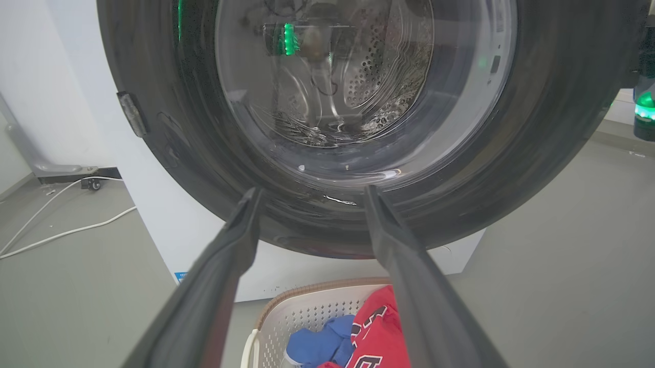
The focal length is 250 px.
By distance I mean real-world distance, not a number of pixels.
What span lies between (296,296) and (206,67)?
35.8cm

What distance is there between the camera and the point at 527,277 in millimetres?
610

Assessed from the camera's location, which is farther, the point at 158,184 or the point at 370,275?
the point at 370,275

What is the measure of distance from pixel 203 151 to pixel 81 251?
0.693 m

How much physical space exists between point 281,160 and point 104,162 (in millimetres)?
948

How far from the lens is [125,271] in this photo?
0.617m

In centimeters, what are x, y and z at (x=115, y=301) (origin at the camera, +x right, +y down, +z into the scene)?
(-47.7, 28.5, 54.9)

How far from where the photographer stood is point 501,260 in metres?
0.653

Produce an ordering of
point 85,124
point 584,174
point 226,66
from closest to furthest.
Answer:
point 226,66
point 85,124
point 584,174

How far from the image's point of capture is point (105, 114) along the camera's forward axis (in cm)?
28.0

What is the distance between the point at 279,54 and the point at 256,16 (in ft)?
0.159

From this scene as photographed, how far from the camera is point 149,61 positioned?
23.7 centimetres

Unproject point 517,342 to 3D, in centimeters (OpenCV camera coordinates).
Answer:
(38.9, 33.8, 48.5)

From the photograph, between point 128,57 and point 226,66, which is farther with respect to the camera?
point 226,66

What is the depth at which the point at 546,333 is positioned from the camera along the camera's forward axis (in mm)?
496

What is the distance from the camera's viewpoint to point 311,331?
1.493 ft

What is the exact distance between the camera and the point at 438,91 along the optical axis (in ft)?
1.179

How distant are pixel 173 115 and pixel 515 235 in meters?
0.892

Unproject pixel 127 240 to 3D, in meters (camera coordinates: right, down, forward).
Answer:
(-0.566, 0.183, 0.701)

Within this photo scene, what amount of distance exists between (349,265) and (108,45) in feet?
1.565

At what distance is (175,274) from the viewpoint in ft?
1.466

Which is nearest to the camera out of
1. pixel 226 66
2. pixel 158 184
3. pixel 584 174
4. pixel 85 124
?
pixel 226 66

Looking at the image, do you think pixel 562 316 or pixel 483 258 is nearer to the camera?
pixel 562 316
